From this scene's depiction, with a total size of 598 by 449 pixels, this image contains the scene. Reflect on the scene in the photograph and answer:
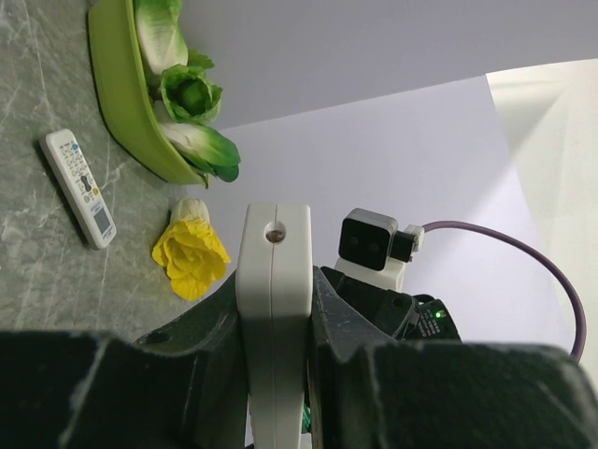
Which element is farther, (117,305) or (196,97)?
(196,97)

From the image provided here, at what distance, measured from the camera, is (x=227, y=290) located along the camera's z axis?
0.12 metres

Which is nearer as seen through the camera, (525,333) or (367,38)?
(367,38)

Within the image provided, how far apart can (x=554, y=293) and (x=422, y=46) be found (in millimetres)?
700

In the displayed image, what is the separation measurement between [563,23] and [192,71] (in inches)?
35.93

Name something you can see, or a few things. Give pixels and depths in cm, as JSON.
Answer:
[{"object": "green tray", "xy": [117, 94], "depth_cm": 51.3}, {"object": "yellow vegetable", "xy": [192, 253], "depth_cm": 65.6}]

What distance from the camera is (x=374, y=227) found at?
29.0 centimetres

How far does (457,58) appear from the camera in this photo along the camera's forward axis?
3.060ft

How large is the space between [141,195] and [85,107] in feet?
0.56

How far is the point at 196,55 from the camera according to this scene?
74.1 centimetres

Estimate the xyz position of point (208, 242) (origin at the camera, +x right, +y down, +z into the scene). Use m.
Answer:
(-0.154, 0.027, 0.634)

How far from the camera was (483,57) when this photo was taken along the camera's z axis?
37.35 inches

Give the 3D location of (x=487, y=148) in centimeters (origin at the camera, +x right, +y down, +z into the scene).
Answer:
(52.2, -21.6, 100.1)

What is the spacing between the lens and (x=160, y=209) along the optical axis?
0.69m

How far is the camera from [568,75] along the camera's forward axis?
1098mm

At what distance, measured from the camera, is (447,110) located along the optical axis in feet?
3.35

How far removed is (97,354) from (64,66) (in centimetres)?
54.1

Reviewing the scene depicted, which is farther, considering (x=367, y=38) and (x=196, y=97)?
(x=367, y=38)
